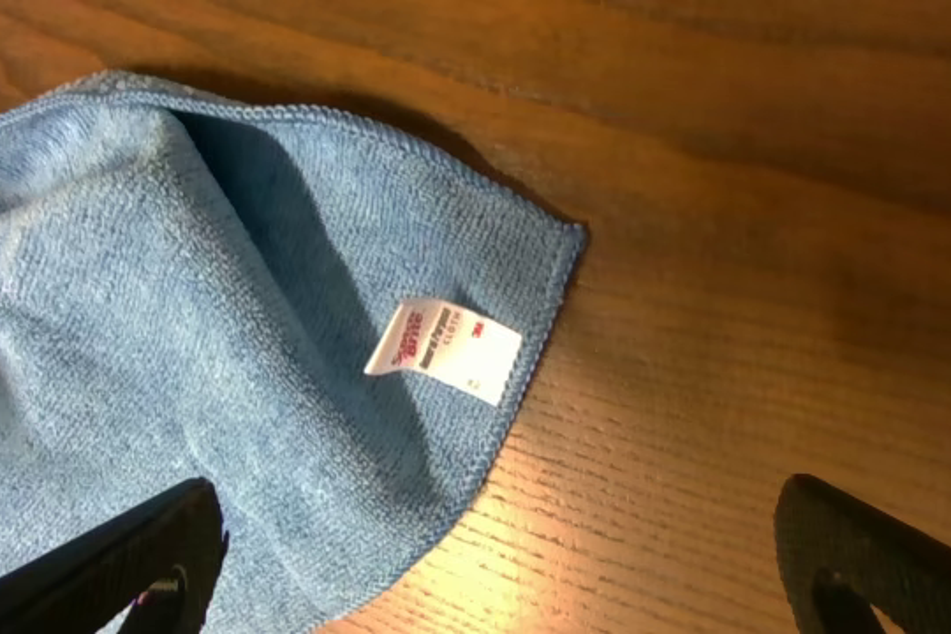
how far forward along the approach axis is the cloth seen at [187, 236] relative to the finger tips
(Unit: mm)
67 millimetres

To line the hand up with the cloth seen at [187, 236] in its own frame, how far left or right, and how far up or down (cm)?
7.7 centimetres left; 2.9 centimetres up

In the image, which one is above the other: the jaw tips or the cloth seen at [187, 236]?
the cloth seen at [187, 236]

